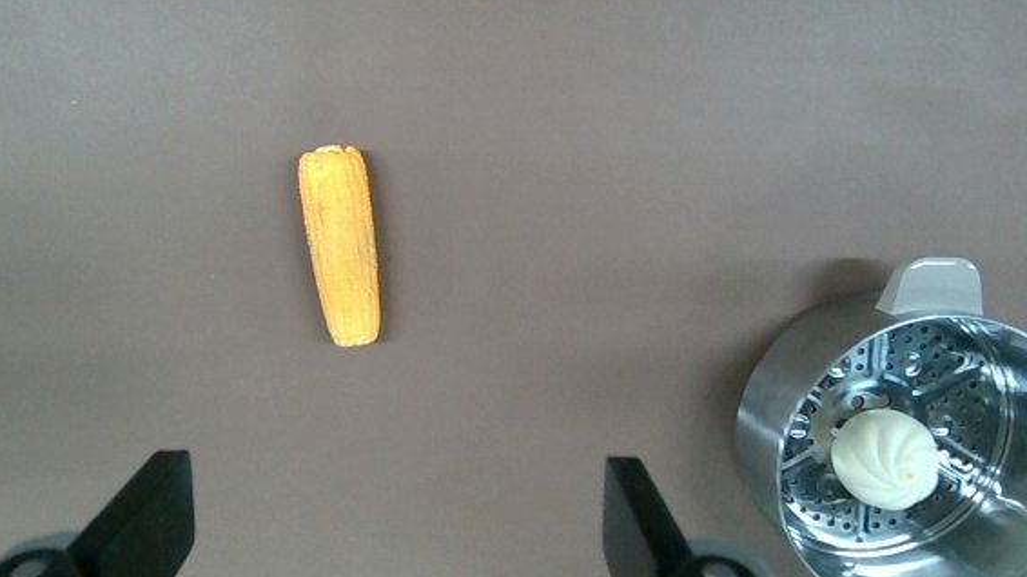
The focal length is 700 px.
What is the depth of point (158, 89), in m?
0.55
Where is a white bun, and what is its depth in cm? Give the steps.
Location: (886, 454)
Edge pixels: (883, 409), (883, 508)
Size in the image = 508 - 409 = 99 px
Physical size: about 7.8 cm
Depth = focal length * physical size / size in the image = 700 * 7.8 / 99 = 55.2 cm
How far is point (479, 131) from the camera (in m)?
0.56
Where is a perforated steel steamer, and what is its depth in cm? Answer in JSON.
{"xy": [882, 405], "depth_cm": 59.0}
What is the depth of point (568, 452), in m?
0.59
